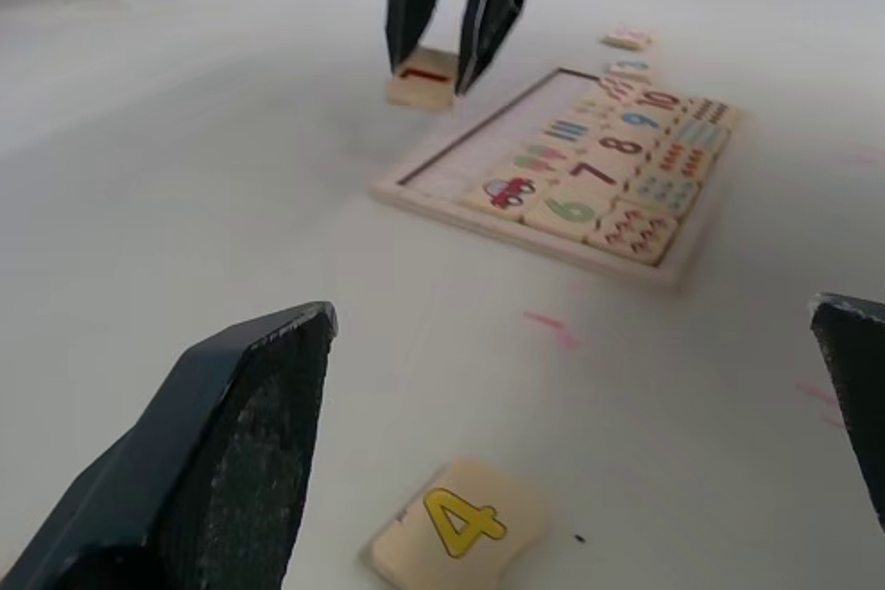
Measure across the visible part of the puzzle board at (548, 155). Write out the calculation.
Physical size ≈ 12.6 cm
Endpoints: (455, 130), (716, 202)
Apparent size = √((716 − 455)² + (202 − 130)²) = 271 px
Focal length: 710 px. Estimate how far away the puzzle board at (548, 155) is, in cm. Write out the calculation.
Depth = focal length × physical size / apparent size = 710 × 12.6 / 271 = 33.0 cm
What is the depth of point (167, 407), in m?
0.07
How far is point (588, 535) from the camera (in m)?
0.16
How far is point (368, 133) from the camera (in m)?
0.33
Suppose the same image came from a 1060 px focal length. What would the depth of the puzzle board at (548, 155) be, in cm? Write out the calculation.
Depth = focal length × physical size / apparent size = 1060 × 12.6 / 271 = 49.3 cm
